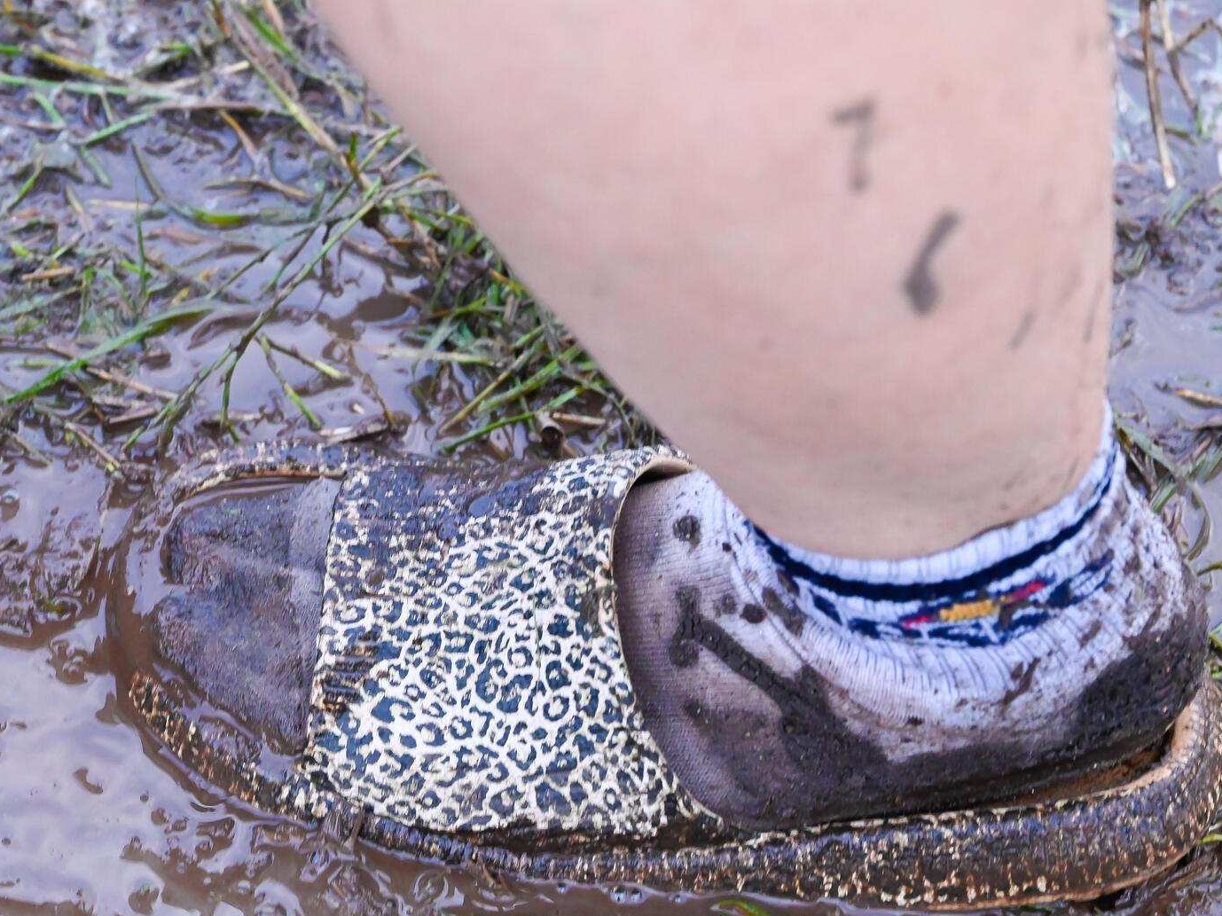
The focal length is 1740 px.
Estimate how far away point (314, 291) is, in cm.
58.0
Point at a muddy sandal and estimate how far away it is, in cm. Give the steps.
Position in the image: (536, 692)
Opposite edges: (128, 573), (1157, 871)
Span in the image = √((1157 - 128)² + (871 - 573)²) = 1071 px
True span ≈ 26.5 cm
Depth = focal length · true span / span in the image = 1740 · 26.5 / 1071 = 43.1 cm
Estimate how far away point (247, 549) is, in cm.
45.4
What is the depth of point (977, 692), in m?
0.373
